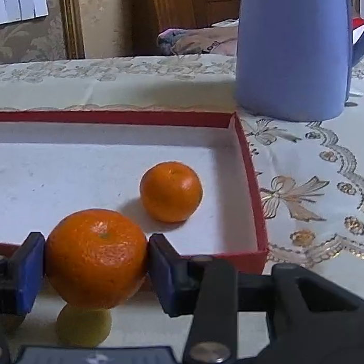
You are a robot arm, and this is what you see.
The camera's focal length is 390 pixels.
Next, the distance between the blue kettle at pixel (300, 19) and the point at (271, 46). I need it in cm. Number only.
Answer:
4.7
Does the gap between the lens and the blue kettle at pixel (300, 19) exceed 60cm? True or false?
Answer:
False.
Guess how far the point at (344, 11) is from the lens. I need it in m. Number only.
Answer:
0.404
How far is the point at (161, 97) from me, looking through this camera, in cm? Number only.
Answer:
50.0
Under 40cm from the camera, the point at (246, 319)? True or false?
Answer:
True.
